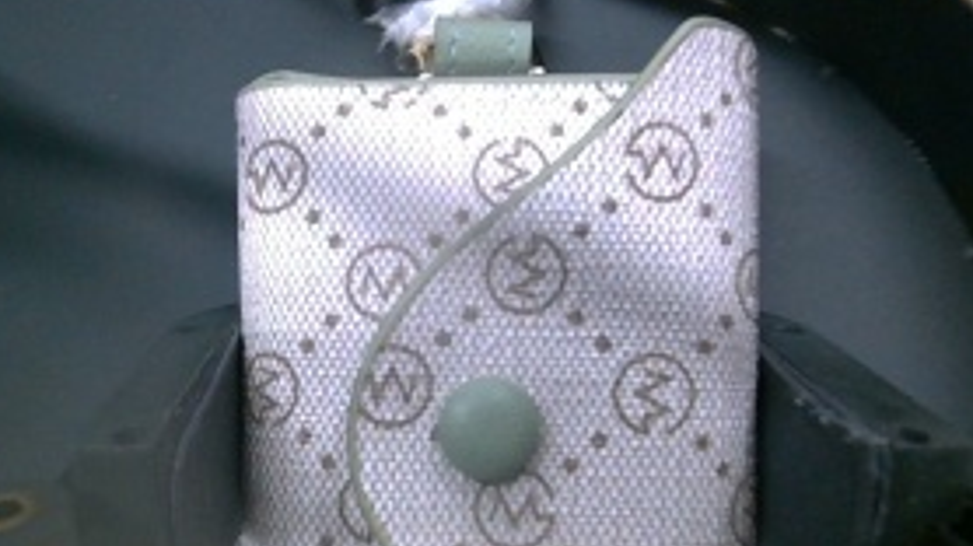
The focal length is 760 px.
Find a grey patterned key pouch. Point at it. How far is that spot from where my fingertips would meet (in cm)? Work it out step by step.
Where the fingertips would meet: at (471, 355), depth: about 11.2 cm
Grey patterned key pouch: at (498, 225), depth: about 7.8 cm
Forward = object depth - fingertip depth = 7.8 - 11.2 = -3.4 cm
Right of the fingertips: about 0.0 cm
Down from the fingertips: about -1.5 cm
Total distance = sqrt(forward^2 + right^2 + down^2) = sqrt((-3.4)^2 + 0.0^2 + (-1.5)^2) = 3.7 cm
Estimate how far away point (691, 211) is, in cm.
7.6
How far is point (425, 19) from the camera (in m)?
0.106
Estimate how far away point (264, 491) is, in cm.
8.4
